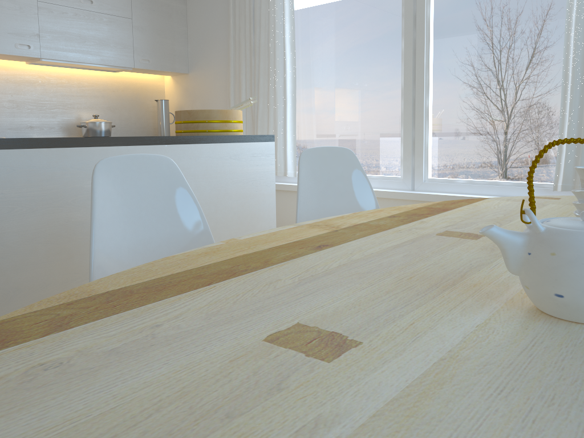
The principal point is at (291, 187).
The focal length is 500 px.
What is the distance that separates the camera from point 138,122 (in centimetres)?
491

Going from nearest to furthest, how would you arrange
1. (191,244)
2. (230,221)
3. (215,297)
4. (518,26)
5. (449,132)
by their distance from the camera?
(215,297) < (191,244) < (230,221) < (518,26) < (449,132)

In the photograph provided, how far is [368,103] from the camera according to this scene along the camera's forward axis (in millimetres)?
3745

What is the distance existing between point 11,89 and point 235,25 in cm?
188

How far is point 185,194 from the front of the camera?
1487 millimetres

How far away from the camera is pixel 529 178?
1.98 feet

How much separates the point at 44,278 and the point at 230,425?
1.77m

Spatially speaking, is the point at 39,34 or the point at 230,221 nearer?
the point at 230,221

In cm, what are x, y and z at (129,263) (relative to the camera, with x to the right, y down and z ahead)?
(-43, 20, 132)

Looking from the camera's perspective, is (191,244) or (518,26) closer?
(191,244)

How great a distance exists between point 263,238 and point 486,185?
8.25 ft

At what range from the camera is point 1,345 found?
0.54m

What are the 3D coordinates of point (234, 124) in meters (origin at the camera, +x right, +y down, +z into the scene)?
(-0.31, -0.34, 2.75)

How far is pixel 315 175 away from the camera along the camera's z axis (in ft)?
6.32

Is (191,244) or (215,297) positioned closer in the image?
(215,297)

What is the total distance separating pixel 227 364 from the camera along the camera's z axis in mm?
488

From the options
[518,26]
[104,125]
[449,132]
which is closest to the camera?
[518,26]

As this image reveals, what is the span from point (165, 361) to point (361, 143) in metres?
3.42

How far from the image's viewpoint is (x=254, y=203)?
9.11 ft

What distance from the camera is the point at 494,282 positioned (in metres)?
0.74

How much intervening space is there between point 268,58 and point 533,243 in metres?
3.69

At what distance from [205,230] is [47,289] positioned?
83 centimetres

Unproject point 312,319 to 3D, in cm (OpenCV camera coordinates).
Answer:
(2, 16, 60)
